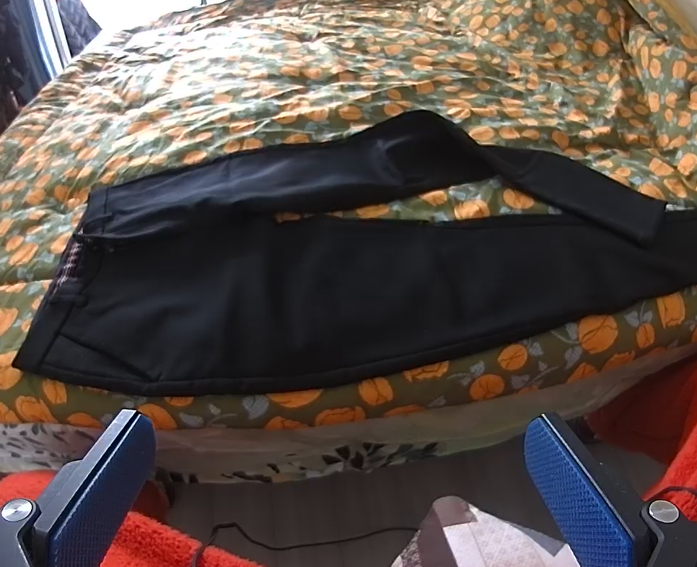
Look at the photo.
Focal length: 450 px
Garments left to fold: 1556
> Along the viewing direction, how far away is the black pants at x=343, y=279? (Unit: centimetres) Just the number.
46.0
> Of pixel x=486, y=24 and pixel x=511, y=175, which sits deeper in the scene?
pixel x=486, y=24
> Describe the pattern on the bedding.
It has orange blooms and grayish leaves on an olive green background.
> which of pixel x=351, y=248 and pixel x=634, y=563 does the camera see from farther away
pixel x=351, y=248
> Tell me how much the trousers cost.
Can't tell from the photo.
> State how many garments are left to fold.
There are 1556 garments left to fold.
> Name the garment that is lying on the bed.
A pair of black pants.
